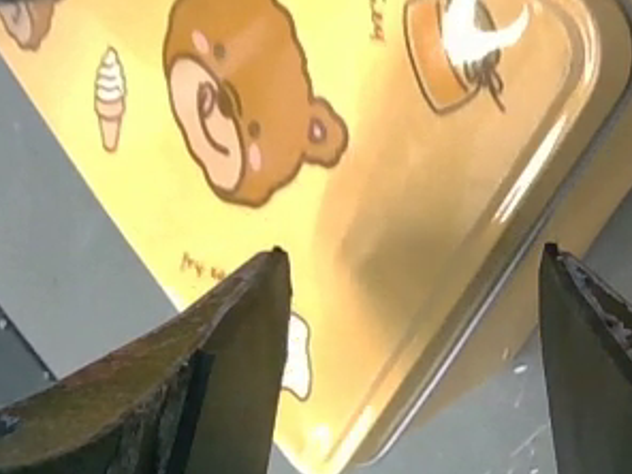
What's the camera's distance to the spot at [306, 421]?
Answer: About 17.7 centimetres from the camera.
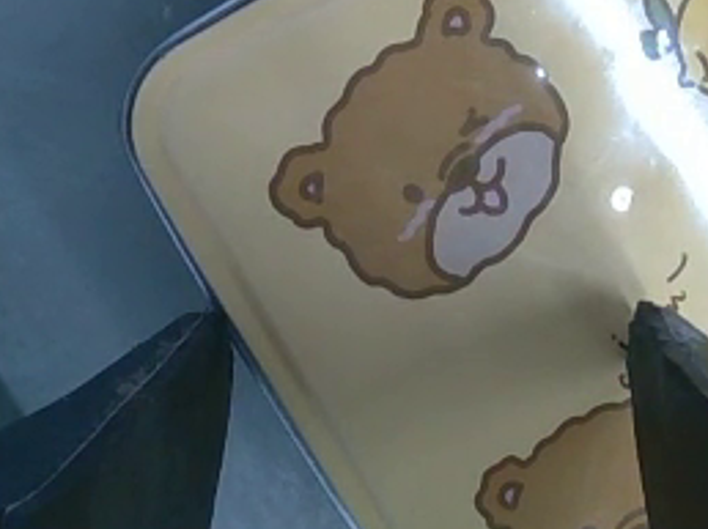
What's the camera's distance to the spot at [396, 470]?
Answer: About 14.6 centimetres from the camera.
